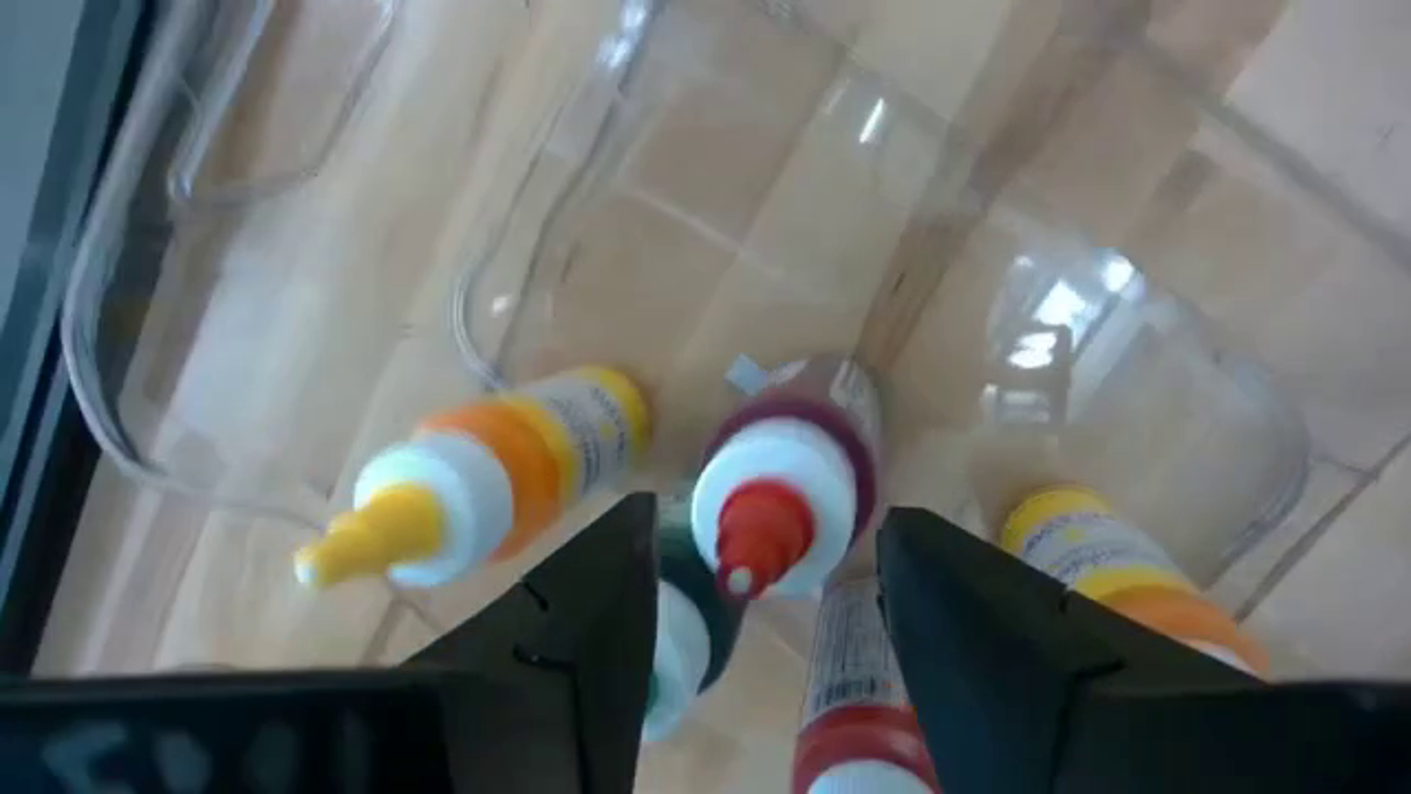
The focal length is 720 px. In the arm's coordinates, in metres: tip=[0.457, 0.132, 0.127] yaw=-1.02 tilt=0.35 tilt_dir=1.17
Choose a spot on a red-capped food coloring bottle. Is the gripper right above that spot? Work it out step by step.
Red-capped food coloring bottle: pixel (785, 486)
Spot straight below the gripper: (780, 523)
Offset right in the picture: about 0.000 m
Offset up in the picture: about 0.005 m
Picture right, in the arm's axes = (cos(yaw), sin(yaw)) = (cos(-1.02), sin(-1.02)) = (0.523, -0.852)
Picture up, in the arm's axes = (-sin(yaw), cos(yaw)) = (0.852, 0.523)
Move = offset right * picture right + offset up * picture up = 0.000 * (0.523, -0.852) + 0.005 * (0.852, 0.523) = (0.004, 0.003) m
Goal = tip + move = (0.457, 0.132) + (0.004, 0.003) = (0.461, 0.135) m
Length of the move = sqrt(0.004^2 + 0.003^2) = 0.005 m
Lined up (within 0.02 m)? 0.005 < 0.02, so yes
